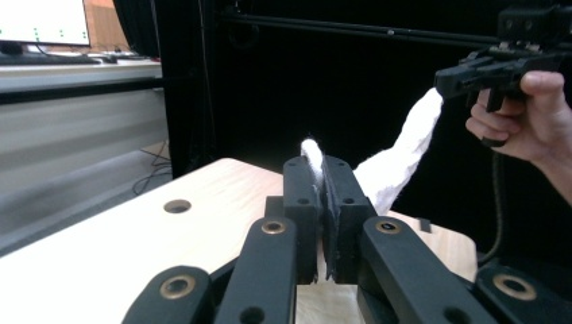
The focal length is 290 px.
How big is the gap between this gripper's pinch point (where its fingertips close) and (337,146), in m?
1.026

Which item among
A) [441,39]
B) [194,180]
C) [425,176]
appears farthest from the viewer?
[425,176]

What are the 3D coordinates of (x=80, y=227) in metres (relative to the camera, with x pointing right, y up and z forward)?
(-0.337, -0.107, 0.475)

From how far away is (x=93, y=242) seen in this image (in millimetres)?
448

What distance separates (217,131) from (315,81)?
572 mm

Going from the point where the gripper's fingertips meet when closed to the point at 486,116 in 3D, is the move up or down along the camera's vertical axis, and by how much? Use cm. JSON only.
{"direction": "up", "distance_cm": 5.8}

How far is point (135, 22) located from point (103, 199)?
101.1 cm

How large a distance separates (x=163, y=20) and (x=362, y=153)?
0.926 m

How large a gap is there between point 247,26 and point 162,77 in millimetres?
414

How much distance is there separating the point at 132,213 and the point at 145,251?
110 millimetres

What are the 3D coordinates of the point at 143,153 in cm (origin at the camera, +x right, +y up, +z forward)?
(-104.3, 6.6, 213.5)

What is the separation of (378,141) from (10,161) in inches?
57.96

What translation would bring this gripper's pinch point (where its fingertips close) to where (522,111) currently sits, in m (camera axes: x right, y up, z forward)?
(0.242, 0.062, 0.196)

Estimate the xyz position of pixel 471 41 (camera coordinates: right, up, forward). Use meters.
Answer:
(0.522, 0.342, 0.819)

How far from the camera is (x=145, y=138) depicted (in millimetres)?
1699

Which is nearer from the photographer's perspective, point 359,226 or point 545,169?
point 359,226

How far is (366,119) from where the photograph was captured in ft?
3.405

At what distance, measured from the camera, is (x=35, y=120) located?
1.226 metres

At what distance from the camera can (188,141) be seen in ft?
4.727

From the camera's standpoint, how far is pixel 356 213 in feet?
0.254

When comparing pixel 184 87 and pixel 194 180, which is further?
pixel 184 87

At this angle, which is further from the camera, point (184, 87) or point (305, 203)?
point (184, 87)

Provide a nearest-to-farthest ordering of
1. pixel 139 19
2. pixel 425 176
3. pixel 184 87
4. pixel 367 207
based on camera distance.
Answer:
pixel 367 207
pixel 425 176
pixel 184 87
pixel 139 19

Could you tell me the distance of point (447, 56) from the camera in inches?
33.95

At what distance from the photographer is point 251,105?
127.6 cm

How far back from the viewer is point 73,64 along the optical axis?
1.228m

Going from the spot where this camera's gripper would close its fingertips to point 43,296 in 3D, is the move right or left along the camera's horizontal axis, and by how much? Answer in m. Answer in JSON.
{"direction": "left", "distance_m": 0.306}
